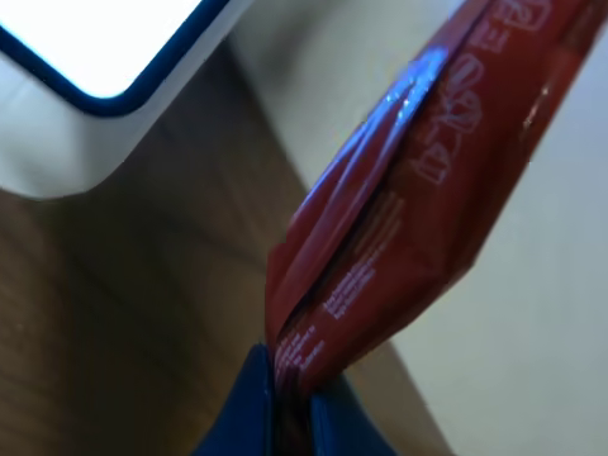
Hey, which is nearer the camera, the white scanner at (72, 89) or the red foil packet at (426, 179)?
red foil packet
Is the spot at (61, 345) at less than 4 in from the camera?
No.
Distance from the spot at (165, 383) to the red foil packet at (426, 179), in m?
0.209
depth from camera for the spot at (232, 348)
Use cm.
26.2
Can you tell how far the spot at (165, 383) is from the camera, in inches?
8.9
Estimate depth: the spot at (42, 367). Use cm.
17.2
